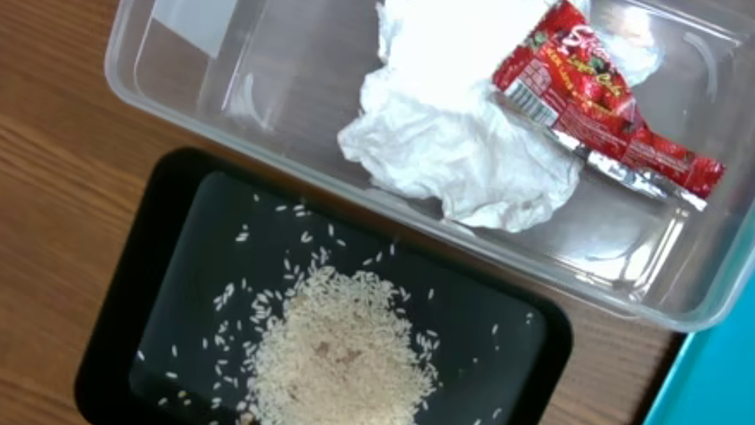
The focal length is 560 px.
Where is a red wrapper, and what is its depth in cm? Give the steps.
Position in the image: (559, 80)
Opposite edges: (526, 38), (667, 180)
Size in pixels = sqrt((667 - 526)**2 + (180 - 38)**2) = 200 px
True size ~ 11.0 cm
Distance from the camera = focal length * true size / size in pixels = 560 * 11.0 / 200 = 30.8 cm
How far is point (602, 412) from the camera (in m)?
0.353
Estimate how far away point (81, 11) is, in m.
0.384
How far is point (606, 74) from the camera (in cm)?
31.2
